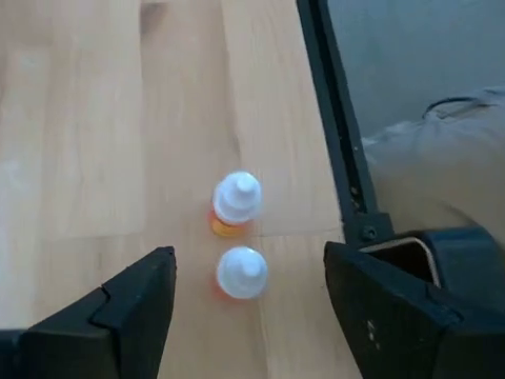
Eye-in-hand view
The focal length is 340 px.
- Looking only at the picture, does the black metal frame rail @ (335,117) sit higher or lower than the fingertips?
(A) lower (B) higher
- (B) higher
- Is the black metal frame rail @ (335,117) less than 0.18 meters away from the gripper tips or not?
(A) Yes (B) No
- (A) Yes
